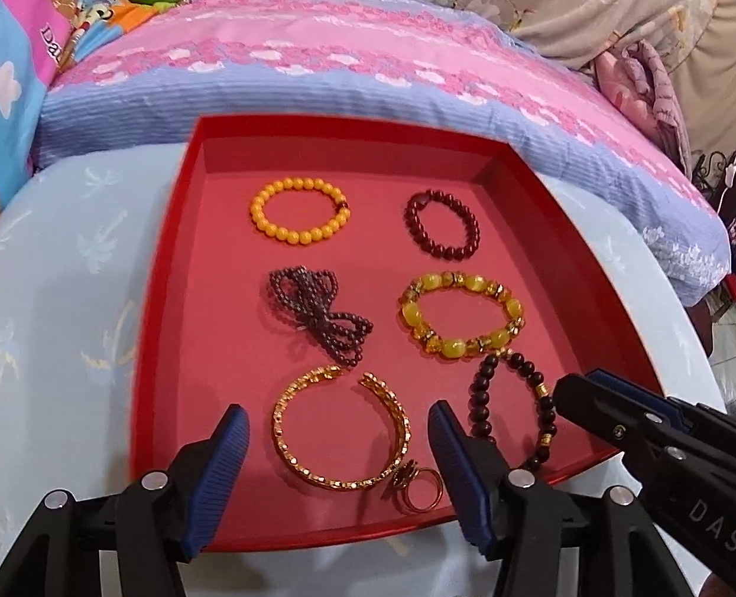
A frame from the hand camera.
What distance is the point at x=340, y=157 from the camera at? Use a full sentence.
Answer: As far as I can tell, the point at x=340, y=157 is 25.6 cm from the camera.
Estimate depth: the tray at x=159, y=343. Tell me briefly.
Answer: The tray at x=159, y=343 sits 12.7 cm from the camera.
please estimate depth for the worktop at x=41, y=343
Use a full sentence.
Answer: In this image, the depth of the worktop at x=41, y=343 is roughly 13.8 cm.
From the viewpoint of this shot, is the point at x=276, y=580 under 7 cm away?
Answer: no
